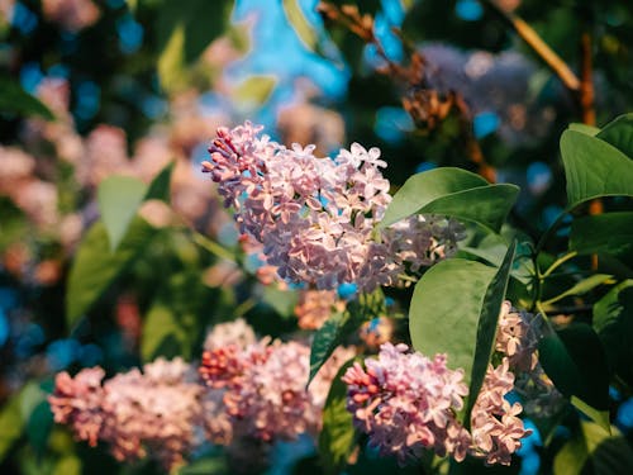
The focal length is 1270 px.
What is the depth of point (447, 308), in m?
0.58
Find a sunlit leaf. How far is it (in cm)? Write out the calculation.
Location: (452, 198)
Endpoints: (394, 196), (515, 198)
Apparent size = sqrt((515 - 394)^2 + (198 - 196)^2) = 121 px
Physical size: about 5.8 cm
Depth = focal length * physical size / apparent size = 1270 * 5.8 / 121 = 60.9 cm
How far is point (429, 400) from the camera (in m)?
0.58
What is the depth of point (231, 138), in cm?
63.3
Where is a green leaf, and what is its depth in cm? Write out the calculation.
Location: (488, 328)
Endpoints: (466, 426), (513, 241)
Apparent size = sqrt((513 - 466)^2 + (426 - 241)^2) = 191 px
Physical size: about 8.4 cm
Depth = focal length * physical size / apparent size = 1270 * 8.4 / 191 = 55.9 cm
